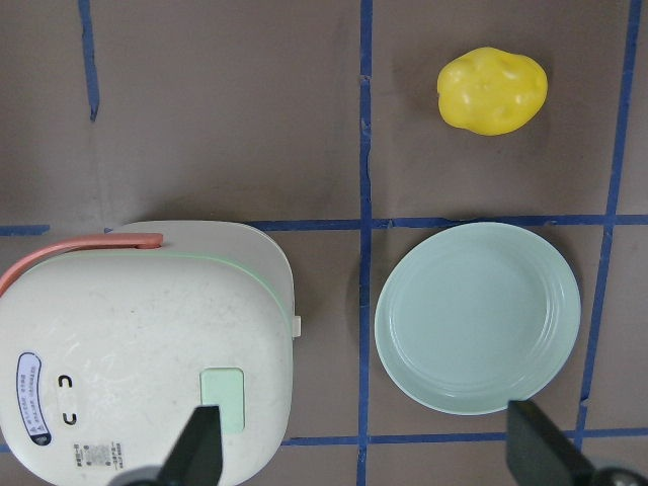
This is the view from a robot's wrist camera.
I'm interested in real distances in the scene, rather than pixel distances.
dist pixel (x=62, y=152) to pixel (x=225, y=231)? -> 7.1 in
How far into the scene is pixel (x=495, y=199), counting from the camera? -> 17.6 in
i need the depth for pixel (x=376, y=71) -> 16.4 in
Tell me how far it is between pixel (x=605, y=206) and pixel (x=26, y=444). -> 20.0 in
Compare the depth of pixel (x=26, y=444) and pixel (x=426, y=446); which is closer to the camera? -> pixel (x=26, y=444)
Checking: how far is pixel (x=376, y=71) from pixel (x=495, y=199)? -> 6.5 in
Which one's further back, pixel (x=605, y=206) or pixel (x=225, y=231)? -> pixel (x=605, y=206)
